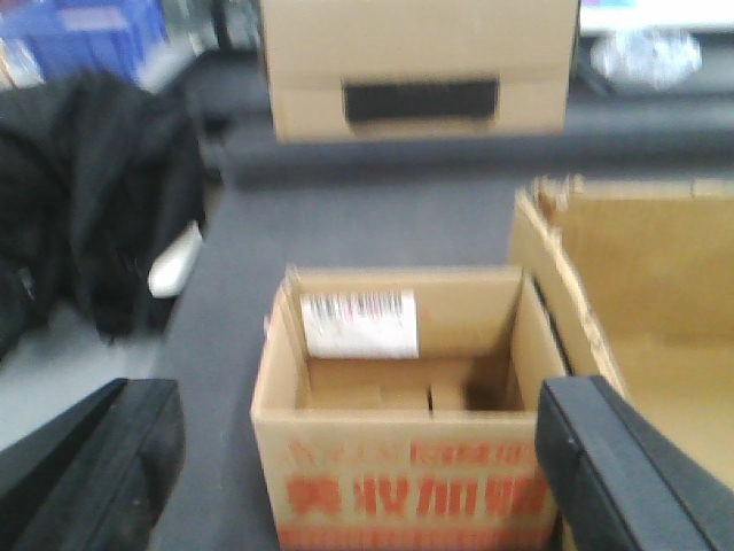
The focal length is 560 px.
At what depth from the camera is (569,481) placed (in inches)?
3.33

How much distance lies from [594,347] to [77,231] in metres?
0.882

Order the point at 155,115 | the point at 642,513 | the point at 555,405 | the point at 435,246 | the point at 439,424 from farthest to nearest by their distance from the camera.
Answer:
the point at 155,115, the point at 435,246, the point at 439,424, the point at 555,405, the point at 642,513

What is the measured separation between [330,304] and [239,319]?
0.688 feet

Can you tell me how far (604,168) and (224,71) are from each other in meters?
0.877

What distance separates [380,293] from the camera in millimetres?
472

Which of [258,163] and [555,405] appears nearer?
[555,405]

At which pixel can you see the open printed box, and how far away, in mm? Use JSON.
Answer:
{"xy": [401, 482], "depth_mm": 372}

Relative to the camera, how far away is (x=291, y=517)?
398 mm

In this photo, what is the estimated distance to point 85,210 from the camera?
0.961 metres

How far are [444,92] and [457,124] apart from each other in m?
0.054

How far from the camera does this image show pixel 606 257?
52.1cm

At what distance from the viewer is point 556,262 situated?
0.406 m

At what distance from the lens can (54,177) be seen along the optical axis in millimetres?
1004

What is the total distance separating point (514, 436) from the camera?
13.64 inches

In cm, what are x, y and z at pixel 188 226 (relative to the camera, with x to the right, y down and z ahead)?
(-30.2, -4.4, 103.5)

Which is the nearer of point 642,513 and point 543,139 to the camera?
point 642,513

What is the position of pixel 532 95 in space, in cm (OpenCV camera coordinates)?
(26.5, -22.9, 84.0)
